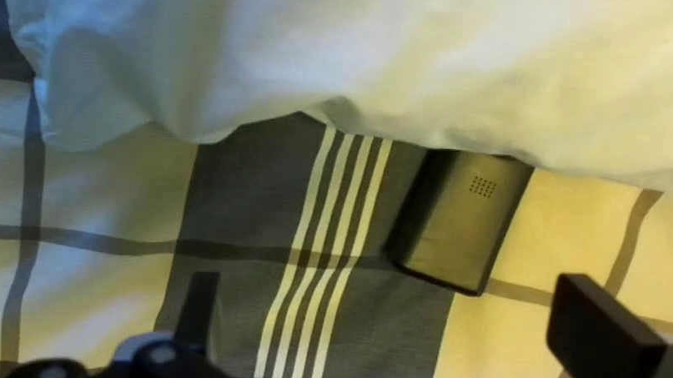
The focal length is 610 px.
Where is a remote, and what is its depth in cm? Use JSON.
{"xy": [463, 224], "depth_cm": 30.4}
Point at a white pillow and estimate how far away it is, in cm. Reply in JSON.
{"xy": [396, 41], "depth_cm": 21.4}
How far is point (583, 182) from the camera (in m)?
0.317
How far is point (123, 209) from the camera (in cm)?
30.9
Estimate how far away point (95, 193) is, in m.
0.306
